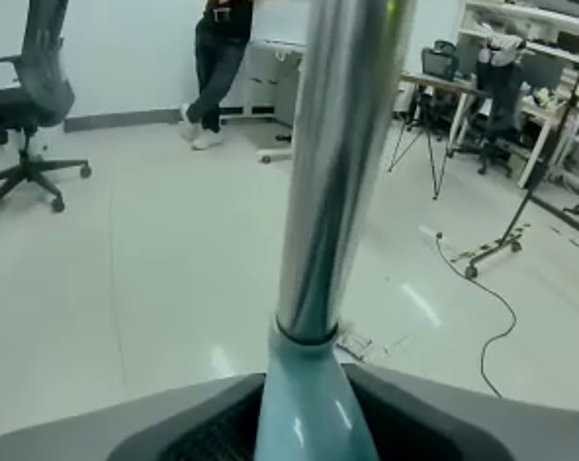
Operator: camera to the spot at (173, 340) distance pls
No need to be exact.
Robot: 80 cm
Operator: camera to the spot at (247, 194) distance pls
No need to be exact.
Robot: 155 cm
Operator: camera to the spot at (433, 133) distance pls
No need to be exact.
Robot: 334 cm
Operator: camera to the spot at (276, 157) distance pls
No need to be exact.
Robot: 195 cm
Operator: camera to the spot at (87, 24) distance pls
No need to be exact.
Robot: 164 cm
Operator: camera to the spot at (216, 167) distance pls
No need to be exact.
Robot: 177 cm
